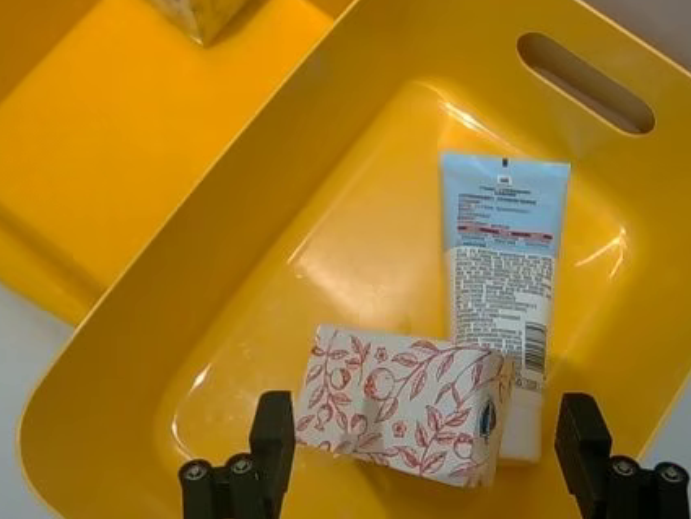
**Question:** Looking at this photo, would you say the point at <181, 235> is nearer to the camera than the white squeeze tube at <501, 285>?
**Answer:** Yes

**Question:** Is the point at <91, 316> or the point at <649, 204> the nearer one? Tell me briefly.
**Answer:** The point at <91, 316> is nearer.

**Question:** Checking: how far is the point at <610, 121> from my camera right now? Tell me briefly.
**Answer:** It's about 0.333 metres away.

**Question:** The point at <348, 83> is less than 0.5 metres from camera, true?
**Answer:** Yes

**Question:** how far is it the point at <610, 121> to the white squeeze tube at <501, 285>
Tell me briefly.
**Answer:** The distance is about 0.105 metres.

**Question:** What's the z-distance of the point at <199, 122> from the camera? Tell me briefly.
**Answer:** About 0.395 metres.

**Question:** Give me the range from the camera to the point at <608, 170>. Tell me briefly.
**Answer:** Roughly 0.355 metres.

